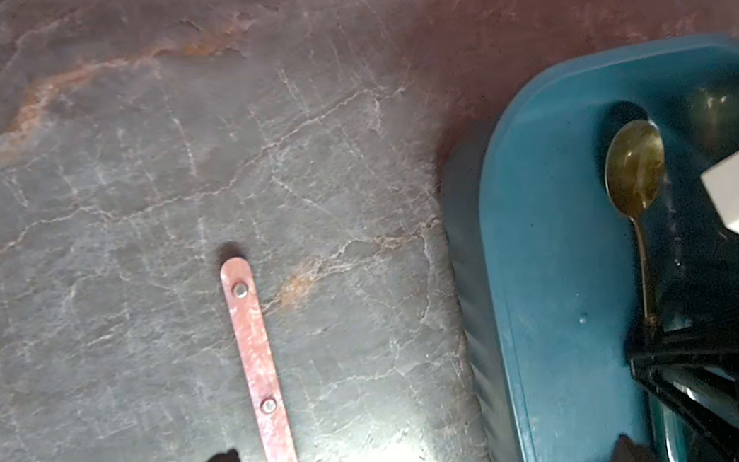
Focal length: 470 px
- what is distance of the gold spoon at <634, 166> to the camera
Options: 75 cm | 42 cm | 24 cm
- 24 cm
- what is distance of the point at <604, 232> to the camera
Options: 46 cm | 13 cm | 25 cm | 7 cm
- 25 cm
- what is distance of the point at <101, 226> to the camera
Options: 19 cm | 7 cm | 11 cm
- 19 cm
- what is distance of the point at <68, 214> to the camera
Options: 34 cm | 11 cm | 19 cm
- 19 cm
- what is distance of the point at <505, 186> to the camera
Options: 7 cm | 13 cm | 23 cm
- 23 cm
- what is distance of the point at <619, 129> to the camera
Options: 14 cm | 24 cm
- 24 cm
